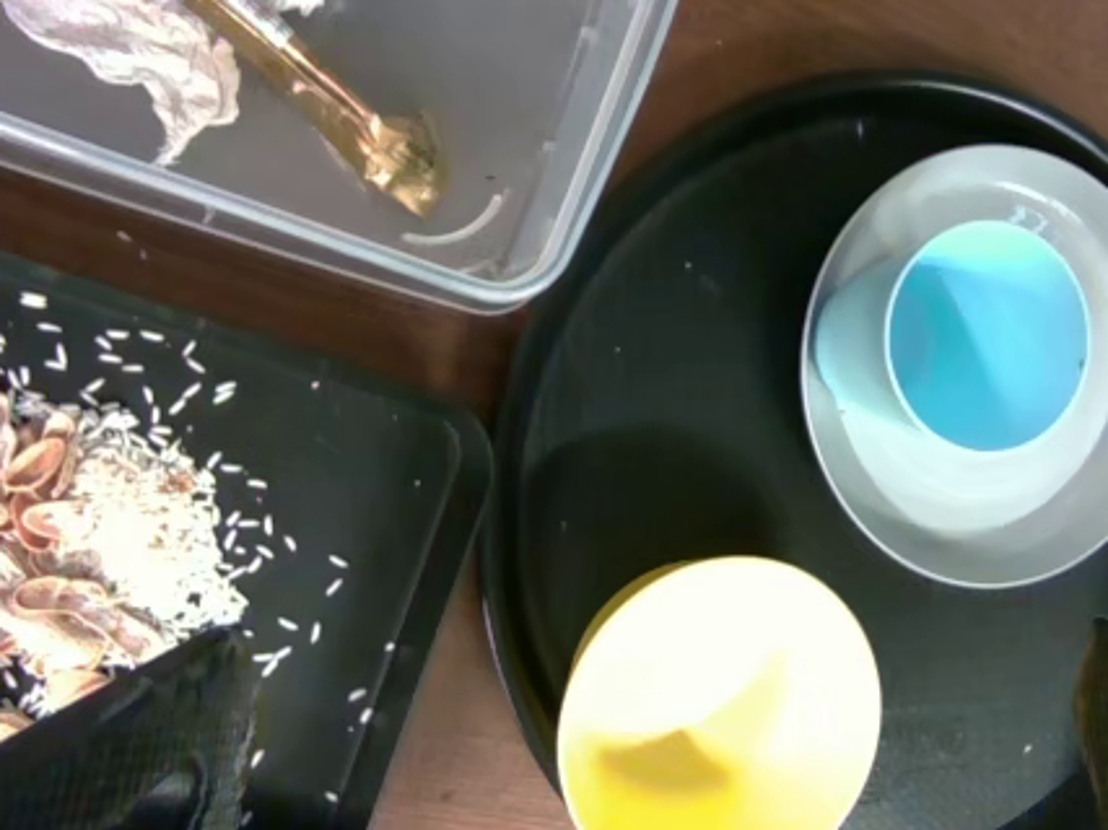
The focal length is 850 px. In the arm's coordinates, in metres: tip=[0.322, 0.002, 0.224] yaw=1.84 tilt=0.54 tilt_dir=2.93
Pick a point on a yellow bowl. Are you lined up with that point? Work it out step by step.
Yellow bowl: at (712, 691)
Going straight down, the gripper lands at: (510, 468)
Error right in the picture ≈ 0.082 m
Error up in the picture ≈ -0.092 m
Picture right, in the arm's axes = (cos(yaw), sin(yaw)) = (cos(1.84), sin(1.84)) = (-0.266, 0.964)
Picture up, in the arm's axes = (-sin(yaw), cos(yaw)) = (-0.964, -0.266)
Move = error right * picture right + error up * picture up = 0.082 * (-0.266, 0.964) + (-0.092) * (-0.964, -0.266) = (0.067, 0.104) m
New position = tip + move = (0.322, 0.002) + (0.067, 0.104) = (0.389, 0.106) m
Distance to move = sqrt(0.067^2 + 0.104^2) = 0.124 m
Lined up (within 0.02 m)? 0.124 >= 0.02, so no
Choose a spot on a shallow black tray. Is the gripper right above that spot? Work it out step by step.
Shallow black tray: at (400, 553)
Going straight down, the gripper lands at: (510, 468)
Error right in the picture ≈ -0.039 m
Error up in the picture ≈ -0.032 m
Picture right, in the arm's axes = (cos(yaw), sin(yaw)) = (cos(1.84), sin(1.84)) = (-0.266, 0.964)
Picture up, in the arm's axes = (-sin(yaw), cos(yaw)) = (-0.964, -0.266)
Move = error right * picture right + error up * picture up = -0.039 * (-0.266, 0.964) + (-0.032) * (-0.964, -0.266) = (0.041, -0.029) m
New position = tip + move = (0.322, 0.002) + (0.041, -0.029) = (0.363, -0.027) m
Distance to move = sqrt(0.041^2 + (-0.029)^2) = 0.050 m
Lined up (within 0.02 m)? 0.050 >= 0.02, so no
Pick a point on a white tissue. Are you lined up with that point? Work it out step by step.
White tissue: at (105, 9)
Going straight down, the gripper lands at: (510, 468)
Error right in the picture ≈ -0.132 m
Error up in the picture ≈ 0.153 m
Picture right, in the arm's axes = (cos(yaw), sin(yaw)) = (cos(1.84), sin(1.84)) = (-0.266, 0.964)
Picture up, in the arm's axes = (-sin(yaw), cos(yaw)) = (-0.964, -0.266)
Move = error right * picture right + error up * picture up = -0.132 * (-0.266, 0.964) + 0.153 * (-0.964, -0.266) = (-0.112, -0.168) m
New position = tip + move = (0.322, 0.002) + (-0.112, -0.168) = (0.210, -0.166) m
Distance to move = sqrt((-0.112)^2 + (-0.168)^2) = 0.202 m
Lined up (within 0.02 m)? 0.202 >= 0.02, so no
